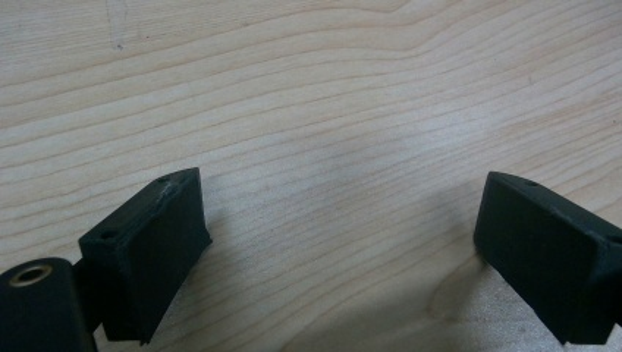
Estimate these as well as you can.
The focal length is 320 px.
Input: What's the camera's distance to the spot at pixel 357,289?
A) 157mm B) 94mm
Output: B)
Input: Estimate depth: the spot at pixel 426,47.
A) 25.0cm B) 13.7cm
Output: B)
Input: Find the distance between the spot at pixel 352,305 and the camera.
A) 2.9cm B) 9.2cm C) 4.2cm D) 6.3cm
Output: B)
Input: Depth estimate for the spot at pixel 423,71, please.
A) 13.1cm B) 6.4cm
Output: A)
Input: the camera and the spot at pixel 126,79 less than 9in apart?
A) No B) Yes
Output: B)
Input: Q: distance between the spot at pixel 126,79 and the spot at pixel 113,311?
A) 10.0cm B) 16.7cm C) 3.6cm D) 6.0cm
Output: A)
